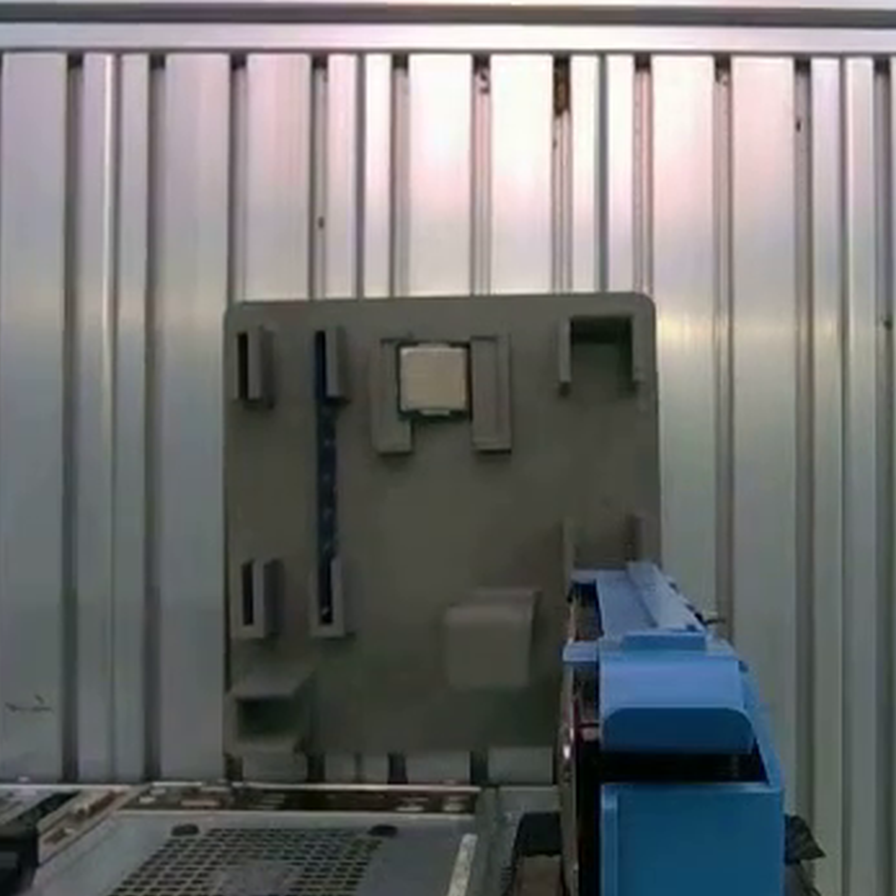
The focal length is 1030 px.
Question: Moving the disk toward the grey fixture plate located at [442, 535]: is that a move to the left or to the right in this view?
Answer: left

Question: If the disk is the reference, is the grey fixture plate located at [442, 535] closer to the camera or farther away?
Answer: farther

Question: is the grey fixture plate located at [442, 535] too wide for a gripper opening of 5 inches?
Answer: Yes.

